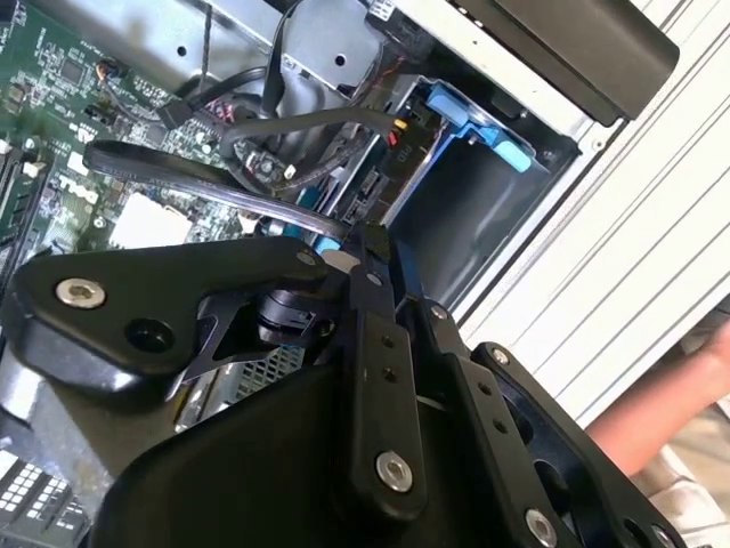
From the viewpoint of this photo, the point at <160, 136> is 0.299 metres away.
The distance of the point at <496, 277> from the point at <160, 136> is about 0.239 metres.
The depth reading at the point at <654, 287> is 0.390 metres.
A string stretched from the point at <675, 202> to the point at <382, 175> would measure 0.297 metres.
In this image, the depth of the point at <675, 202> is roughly 0.358 metres.
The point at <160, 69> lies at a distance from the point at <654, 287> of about 0.424 metres.
